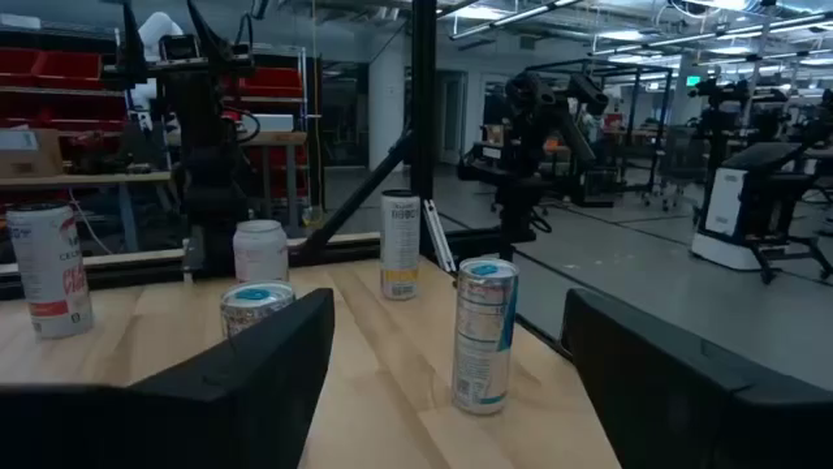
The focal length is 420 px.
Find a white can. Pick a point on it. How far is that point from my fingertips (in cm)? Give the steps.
Where the fingertips would meet: at (458, 312), depth ≈ 11.0 cm
White can: at (42, 222), depth ≈ 46.1 cm
Ahead = object depth - fingertip depth = 46.1 - 11.0 = 35.1 cm
Right of the fingertips ≈ -42.8 cm
Down from the fingertips ≈ -3.7 cm
Straight-line distance = sqrt(ahead^2 + right^2 + down^2) = sqrt(35.1^2 + (-42.8)^2 + (-3.7)^2) = 55.5 cm
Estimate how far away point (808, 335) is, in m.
2.50
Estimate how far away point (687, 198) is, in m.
4.81
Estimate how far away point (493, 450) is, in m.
0.35
